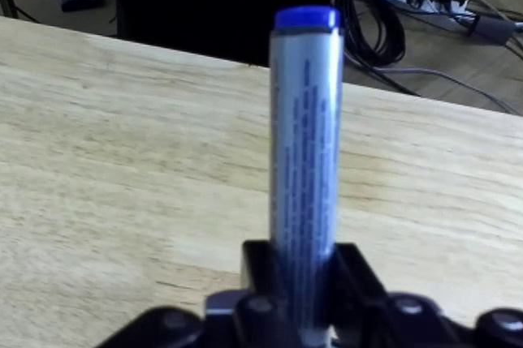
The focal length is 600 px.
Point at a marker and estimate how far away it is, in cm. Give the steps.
Pixel: (307, 44)
Opposite edges: (270, 178), (336, 178)
Apparent size = 336 - 270 = 66 px
Physical size ≈ 1.7 cm
Distance = focal length × physical size / apparent size = 600 × 1.7 / 66 = 15.5 cm
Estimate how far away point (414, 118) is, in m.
0.362
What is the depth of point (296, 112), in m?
0.149
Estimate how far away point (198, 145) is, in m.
0.337
